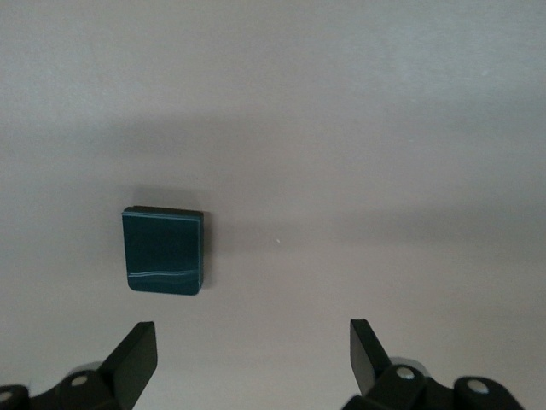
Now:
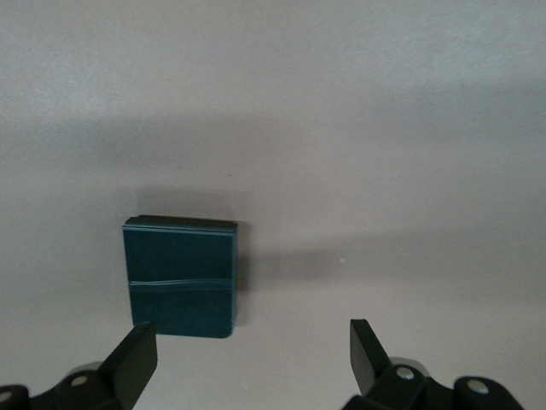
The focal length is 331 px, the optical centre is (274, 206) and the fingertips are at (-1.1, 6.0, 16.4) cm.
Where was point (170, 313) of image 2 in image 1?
[154, 277]
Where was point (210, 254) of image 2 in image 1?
[185, 235]
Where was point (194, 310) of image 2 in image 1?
[171, 274]
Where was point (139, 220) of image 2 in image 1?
[134, 209]
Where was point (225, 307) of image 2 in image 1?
[194, 273]
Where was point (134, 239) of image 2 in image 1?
[131, 223]
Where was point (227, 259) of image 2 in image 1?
[195, 238]
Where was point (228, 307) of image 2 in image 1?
[196, 272]
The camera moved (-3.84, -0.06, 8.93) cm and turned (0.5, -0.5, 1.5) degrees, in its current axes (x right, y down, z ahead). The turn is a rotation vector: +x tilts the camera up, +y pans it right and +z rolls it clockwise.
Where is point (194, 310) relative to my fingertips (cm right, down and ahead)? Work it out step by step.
Match in image 1: (171, 274)
Lens distortion: small
With the camera's turn undone = (171, 274) rotated by (-0.5, 0.5, -1.5) degrees = (176, 279)
Shift in y = 279 − 310 = -31 px
Pixels from centre = 279 − 206 = 73 px
Depth = (focal length × move down − pixels from centre × move ahead) / shift = (331 × (-0.06) − 73 × 8.93) / (-31) = (-19.86 − 651.89) / (-31) = -671.75 / (-31) = 21.7 cm
Right of the camera = (x − centre x) × depth / focal length = (194 − 274) × 21.7 / 331 = -5.2 cm
Down from the camera = (y − centre y) × depth / focal length = (310 − 206) × 21.7 / 331 = 6.8 cm
From the fingertips = (right, down, depth) − fingertips = (-5.2, 6.8, 21.7) − (-1.1, 6.0, 16.4) = (-4.1, 0.8, 5.3) cm
Is that point where the fingertips would close? no
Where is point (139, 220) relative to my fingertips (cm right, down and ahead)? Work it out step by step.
Match in image 1: (134, 209)
Lens distortion: small
With the camera's turn undone = (134, 209) rotated by (-0.5, 0.5, -1.5) degrees = (138, 215)
Shift in y = 215 − 220 = -5 px, too small to triangulate
Estimated depth ≈ 21.1 cm
Right of the camera = (x − centre x) × depth / focal length = (139 − 274) × 21.1 / 331 = -8.6 cm
Down from the camera = (y − centre y) × depth / focal length = (220 − 206) × 21.1 / 331 = 0.9 cm
From the fingertips = (right, down, depth) − fingertips = (-8.6, 0.9, 21.1) − (-1.1, 6.0, 16.4) = (-7.5, -5.1, 4.7) cm
Is that point where the fingertips would close? no
